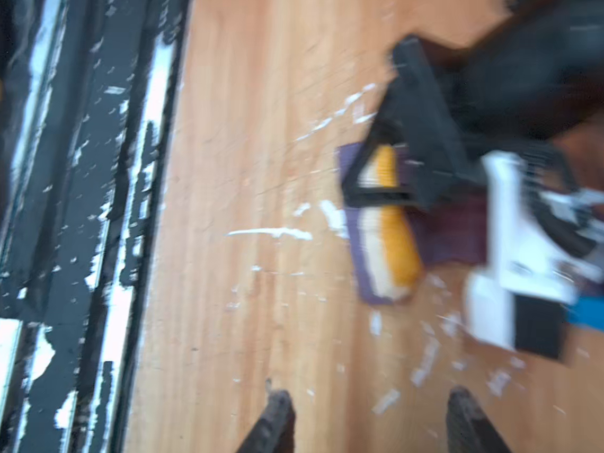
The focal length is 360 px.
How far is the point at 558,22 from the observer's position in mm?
110

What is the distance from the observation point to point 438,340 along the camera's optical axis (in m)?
0.24

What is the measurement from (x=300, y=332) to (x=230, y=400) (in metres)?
0.05

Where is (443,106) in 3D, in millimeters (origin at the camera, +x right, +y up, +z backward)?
(57, 45, -132)

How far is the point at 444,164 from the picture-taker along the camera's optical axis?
0.14 m

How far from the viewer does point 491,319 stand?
159mm

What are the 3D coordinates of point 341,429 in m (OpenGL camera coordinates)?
(0.026, -0.117, -0.227)

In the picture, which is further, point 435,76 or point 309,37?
point 309,37

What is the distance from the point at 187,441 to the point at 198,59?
212mm

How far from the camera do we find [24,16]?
23.0cm

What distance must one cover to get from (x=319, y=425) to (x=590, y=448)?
0.707 feet

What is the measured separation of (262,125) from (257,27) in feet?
0.22

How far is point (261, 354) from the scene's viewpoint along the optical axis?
8.91 inches

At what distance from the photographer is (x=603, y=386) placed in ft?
0.83

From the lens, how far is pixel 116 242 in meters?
0.23

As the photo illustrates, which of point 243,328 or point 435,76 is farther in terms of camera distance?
point 243,328

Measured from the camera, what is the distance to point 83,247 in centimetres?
22.6

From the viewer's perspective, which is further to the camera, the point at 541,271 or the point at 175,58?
the point at 175,58

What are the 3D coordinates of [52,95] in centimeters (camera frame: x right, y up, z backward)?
(-13.8, 7.1, -23.1)

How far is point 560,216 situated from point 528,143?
32mm

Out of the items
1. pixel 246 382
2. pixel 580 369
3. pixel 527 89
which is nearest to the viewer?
pixel 527 89

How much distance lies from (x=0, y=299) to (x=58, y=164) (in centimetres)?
7.0

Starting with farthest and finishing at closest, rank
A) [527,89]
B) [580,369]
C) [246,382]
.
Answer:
[580,369]
[246,382]
[527,89]
